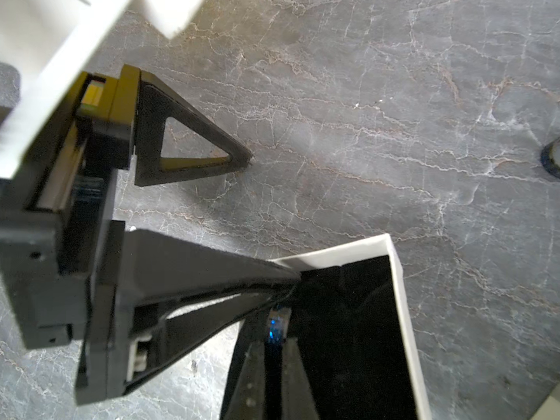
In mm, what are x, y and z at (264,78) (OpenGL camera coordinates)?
(-12, 96, -207)

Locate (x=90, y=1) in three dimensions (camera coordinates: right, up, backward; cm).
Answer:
(-5.0, 5.1, -6.7)

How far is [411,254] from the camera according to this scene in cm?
16.1

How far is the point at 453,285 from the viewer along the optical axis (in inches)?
6.04

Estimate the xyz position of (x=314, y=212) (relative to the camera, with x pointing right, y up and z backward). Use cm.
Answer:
(2.3, -0.1, -17.8)

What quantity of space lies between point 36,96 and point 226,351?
0.159 m

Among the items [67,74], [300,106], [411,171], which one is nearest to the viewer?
[67,74]

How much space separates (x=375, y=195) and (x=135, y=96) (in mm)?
146

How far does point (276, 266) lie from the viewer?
114 mm

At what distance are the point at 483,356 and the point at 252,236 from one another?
0.144 m

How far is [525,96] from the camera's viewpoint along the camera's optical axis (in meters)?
0.165

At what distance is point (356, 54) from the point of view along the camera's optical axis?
194mm

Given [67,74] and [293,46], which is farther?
[293,46]

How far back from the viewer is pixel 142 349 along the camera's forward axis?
9.4cm

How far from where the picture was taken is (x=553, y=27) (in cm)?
16.9

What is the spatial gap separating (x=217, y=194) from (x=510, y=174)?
0.183 meters

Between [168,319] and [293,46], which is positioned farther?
[293,46]

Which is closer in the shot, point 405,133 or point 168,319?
point 168,319

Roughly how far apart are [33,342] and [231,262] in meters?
0.076

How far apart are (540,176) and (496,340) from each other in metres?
0.088

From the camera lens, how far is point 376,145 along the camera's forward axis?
17.8cm

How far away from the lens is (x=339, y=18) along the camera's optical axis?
0.203 metres

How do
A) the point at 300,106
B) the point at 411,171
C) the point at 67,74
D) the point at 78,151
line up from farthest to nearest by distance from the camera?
the point at 300,106 > the point at 411,171 > the point at 78,151 > the point at 67,74
